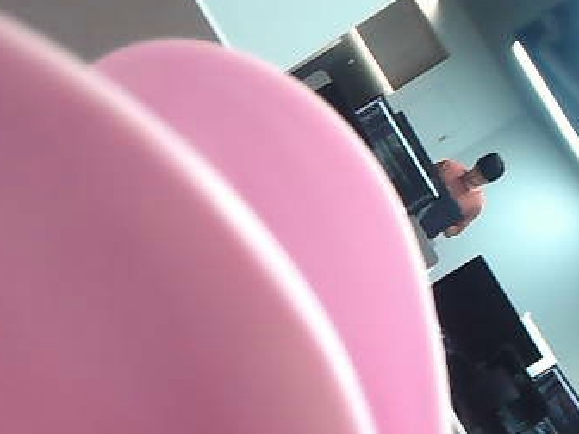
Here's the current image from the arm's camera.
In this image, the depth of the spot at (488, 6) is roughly 6.38 metres.
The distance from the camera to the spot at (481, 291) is 3.37 metres.
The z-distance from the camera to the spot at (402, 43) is 6.59 metres.
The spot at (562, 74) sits 5.98 metres from the camera.
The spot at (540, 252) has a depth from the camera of 5.58 metres.
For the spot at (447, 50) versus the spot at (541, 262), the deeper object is the spot at (447, 50).
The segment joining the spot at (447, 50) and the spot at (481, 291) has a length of 3.55 metres.
